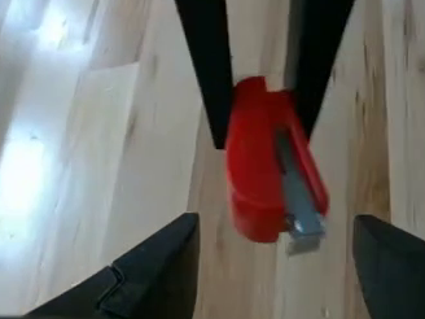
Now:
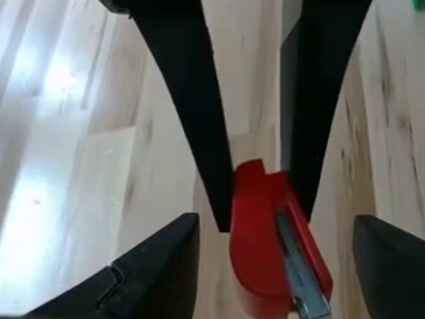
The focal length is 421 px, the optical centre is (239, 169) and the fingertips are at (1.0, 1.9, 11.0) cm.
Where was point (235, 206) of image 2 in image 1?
[233, 123]
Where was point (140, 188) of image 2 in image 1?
[142, 125]
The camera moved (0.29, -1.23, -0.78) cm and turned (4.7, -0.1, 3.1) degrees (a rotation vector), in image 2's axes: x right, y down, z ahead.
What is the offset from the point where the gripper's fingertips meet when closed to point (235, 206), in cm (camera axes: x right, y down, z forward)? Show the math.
Same point in image 1: (233, 123)
Lens distortion: small
Without the rotation = (233, 123) rotated by (-4.7, 0.1, -3.1) degrees = (232, 158)
Shift in y = 158 - 206 = -48 px
Pixels from centre = 158 - 169 = -11 px
Depth = (focal length * move down - pixels from centre * move ahead) / shift = (421 * (-1.23) - (-11) * (-0.78)) / (-48) = (-517.83 - 8.58) / (-48) = -526.41 / (-48) = 11.0 cm
Right of the camera = (x - centre x) * depth / focal length = (235 - 239) * 11.0 / 421 = -0.1 cm
Down from the camera = (y - centre y) * depth / focal length = (206 - 169) * 11.0 / 421 = 1.0 cm
Offset = (right, down, depth) - fingertips = (-0.1, 1.0, 11.0) - (1.0, 1.9, 11.0) = (-1.1, -0.9, 0.0) cm
Is that point where the fingertips would close? yes
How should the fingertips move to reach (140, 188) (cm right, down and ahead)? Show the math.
Same point in image 1: (142, 125)
Lens distortion: small
Without the rotation = (142, 125) rotated by (-4.7, 0.1, -3.1) degrees = (142, 165)
Shift in y = 165 - 188 = -23 px
Pixels from centre = 165 - 169 = -4 px
Depth = (focal length * move down - pixels from centre * move ahead) / shift = (421 * (-1.23) - (-4) * (-0.78)) / (-23) = (-517.83 - 3.12) / (-23) = -520.95 / (-23) = 22.7 cm
Right of the camera = (x - centre x) * depth / focal length = (140 - 239) * 22.7 / 421 = -5.3 cm
Down from the camera = (y - centre y) * depth / focal length = (188 - 169) * 22.7 / 421 = 1.0 cm
Offset = (right, down, depth) - fingertips = (-5.3, 1.0, 22.7) - (1.0, 1.9, 11.0) = (-6.3, -0.9, 11.7) cm
Is that point where the fingertips would close? no
